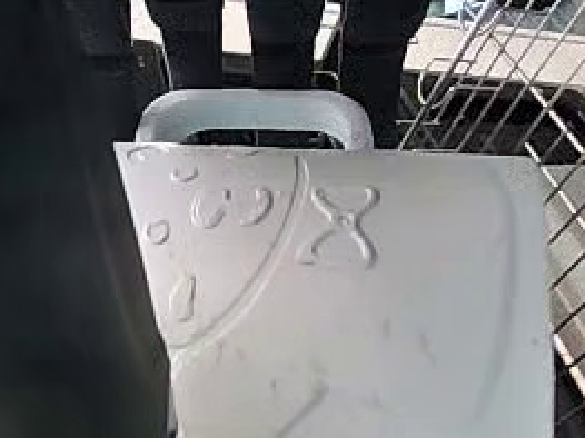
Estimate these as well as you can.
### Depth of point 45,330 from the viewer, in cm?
The distance between the lens and point 45,330 is 5.4 cm.

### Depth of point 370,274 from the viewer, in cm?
The distance between the lens and point 370,274 is 10.6 cm.

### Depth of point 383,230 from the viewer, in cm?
The distance between the lens and point 383,230 is 10.9 cm.

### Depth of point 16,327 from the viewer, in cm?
The distance between the lens and point 16,327 is 5.2 cm.

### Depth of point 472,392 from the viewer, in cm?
The distance between the lens and point 472,392 is 9.9 cm.

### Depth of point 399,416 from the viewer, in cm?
The distance between the lens and point 399,416 is 9.8 cm.

